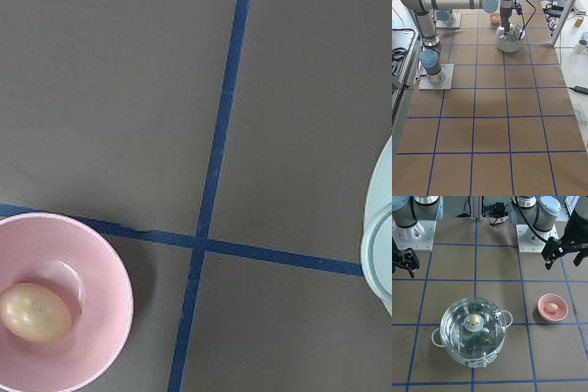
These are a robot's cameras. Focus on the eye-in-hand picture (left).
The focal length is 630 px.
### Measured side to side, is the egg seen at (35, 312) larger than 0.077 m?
no

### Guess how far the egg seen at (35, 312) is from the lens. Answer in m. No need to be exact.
0.48 m

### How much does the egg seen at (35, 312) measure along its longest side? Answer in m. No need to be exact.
0.06 m

